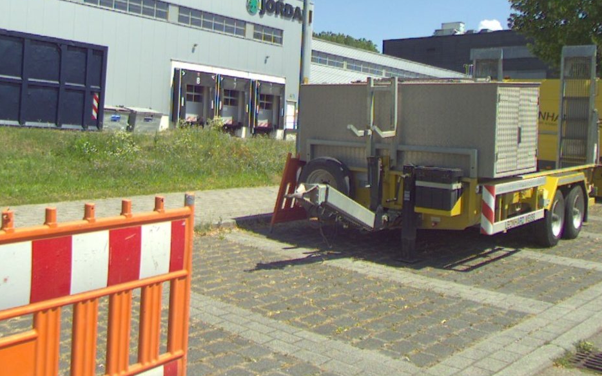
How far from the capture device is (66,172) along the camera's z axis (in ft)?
36.4

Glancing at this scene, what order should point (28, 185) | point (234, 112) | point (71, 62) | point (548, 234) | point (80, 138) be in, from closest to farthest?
point (548, 234) < point (28, 185) < point (80, 138) < point (71, 62) < point (234, 112)

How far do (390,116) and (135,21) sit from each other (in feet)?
111

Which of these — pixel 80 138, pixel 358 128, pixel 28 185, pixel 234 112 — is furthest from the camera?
pixel 234 112

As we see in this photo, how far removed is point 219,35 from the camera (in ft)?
145

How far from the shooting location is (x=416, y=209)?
7.52 m

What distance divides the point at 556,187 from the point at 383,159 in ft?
8.55

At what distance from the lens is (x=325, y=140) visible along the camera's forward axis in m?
8.32

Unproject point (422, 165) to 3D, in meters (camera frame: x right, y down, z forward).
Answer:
(1.29, -0.25, 7.26)

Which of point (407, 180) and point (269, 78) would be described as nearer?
point (407, 180)

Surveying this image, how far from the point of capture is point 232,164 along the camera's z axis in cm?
1382

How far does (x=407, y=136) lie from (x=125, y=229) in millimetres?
3465

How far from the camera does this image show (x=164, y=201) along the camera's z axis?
9884mm

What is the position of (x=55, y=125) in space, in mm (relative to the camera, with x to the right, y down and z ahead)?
(-6341, -1531, 15749)

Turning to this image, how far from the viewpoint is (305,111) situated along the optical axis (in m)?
8.51

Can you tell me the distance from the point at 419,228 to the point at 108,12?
33355 mm

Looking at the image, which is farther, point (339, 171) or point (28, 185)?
point (28, 185)

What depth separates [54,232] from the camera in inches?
272

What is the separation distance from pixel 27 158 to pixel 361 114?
271 inches

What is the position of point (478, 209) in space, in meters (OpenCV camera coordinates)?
(1.85, 0.21, 7.29)

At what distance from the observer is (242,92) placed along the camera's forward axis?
153 feet

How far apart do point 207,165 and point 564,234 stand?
6902mm
